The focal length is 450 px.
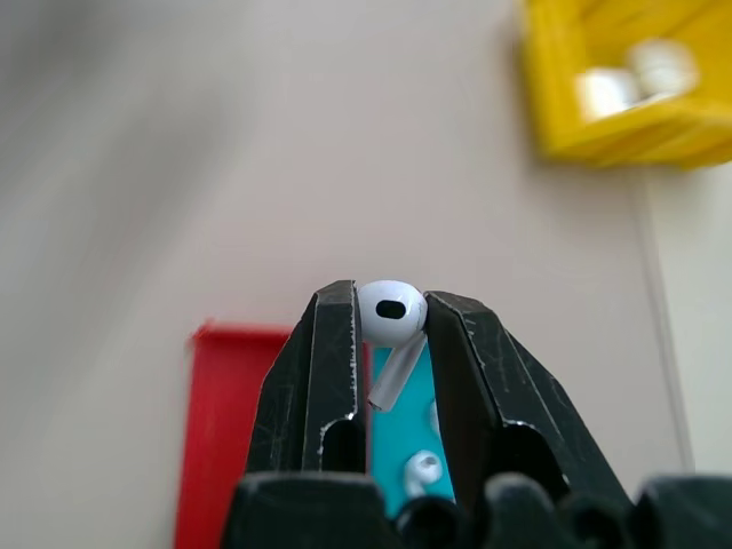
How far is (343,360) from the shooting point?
68 mm

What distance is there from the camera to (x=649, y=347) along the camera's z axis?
0.289 metres

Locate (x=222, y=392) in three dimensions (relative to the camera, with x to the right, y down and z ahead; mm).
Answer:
(-61, 52, 198)

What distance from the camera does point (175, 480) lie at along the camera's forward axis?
0.188 m

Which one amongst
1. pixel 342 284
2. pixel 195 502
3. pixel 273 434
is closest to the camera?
pixel 273 434

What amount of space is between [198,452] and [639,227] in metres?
0.306

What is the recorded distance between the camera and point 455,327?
0.082 metres

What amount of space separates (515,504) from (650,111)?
270mm

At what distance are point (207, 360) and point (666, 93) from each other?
35.7 cm

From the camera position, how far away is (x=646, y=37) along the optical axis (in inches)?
13.20

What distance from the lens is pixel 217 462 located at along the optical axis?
0.628ft

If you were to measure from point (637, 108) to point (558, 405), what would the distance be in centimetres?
24.8

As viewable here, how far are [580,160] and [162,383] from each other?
0.928 ft

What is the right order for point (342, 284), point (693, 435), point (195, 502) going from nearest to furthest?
point (342, 284), point (195, 502), point (693, 435)

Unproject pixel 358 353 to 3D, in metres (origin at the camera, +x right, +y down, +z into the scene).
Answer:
(0.000, 0.012, 0.070)

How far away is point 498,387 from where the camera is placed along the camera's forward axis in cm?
6.6

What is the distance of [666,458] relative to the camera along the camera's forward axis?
27.4 centimetres

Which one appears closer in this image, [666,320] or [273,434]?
[273,434]

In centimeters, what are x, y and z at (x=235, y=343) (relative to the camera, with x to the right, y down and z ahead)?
(-5.7, 3.2, 20.5)

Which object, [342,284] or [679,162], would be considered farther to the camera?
[679,162]

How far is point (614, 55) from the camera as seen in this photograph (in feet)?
1.085

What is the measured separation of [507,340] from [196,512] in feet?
0.551

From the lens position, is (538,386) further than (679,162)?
No
